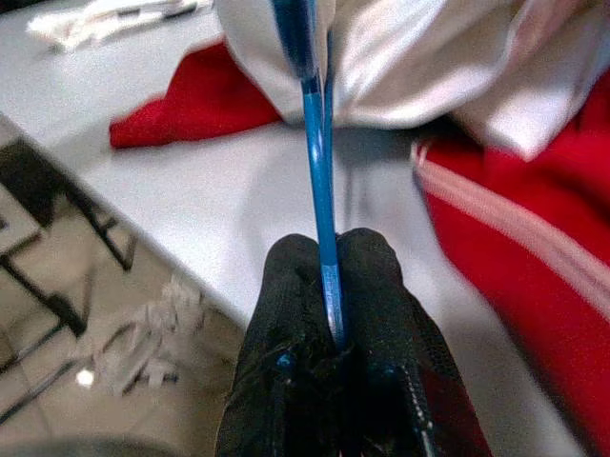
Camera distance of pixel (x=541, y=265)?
Maybe 13.7 centimeters.
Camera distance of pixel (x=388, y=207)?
Maybe 20.8 centimeters.
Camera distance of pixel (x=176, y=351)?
Maybe 93.4 centimeters.
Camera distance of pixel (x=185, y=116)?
Maybe 27.5 centimeters.
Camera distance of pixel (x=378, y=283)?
Maybe 7.4 centimeters.
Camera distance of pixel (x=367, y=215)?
Maybe 20.6 centimeters.
